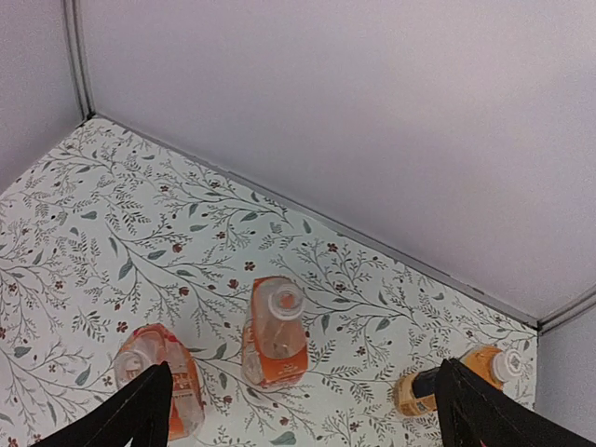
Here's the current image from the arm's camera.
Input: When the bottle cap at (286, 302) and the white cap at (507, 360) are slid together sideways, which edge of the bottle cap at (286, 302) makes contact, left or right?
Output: right
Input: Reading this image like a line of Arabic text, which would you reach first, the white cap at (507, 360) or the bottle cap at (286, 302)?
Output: the white cap
